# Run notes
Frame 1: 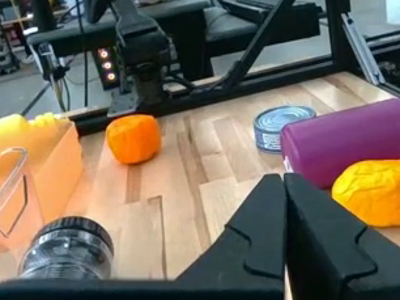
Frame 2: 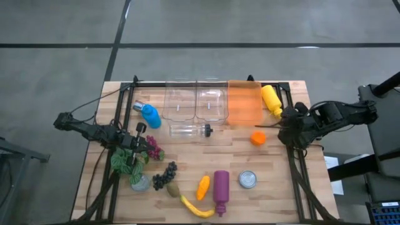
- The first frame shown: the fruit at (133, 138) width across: 0.073 meters
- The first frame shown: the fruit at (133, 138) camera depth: 0.567 meters
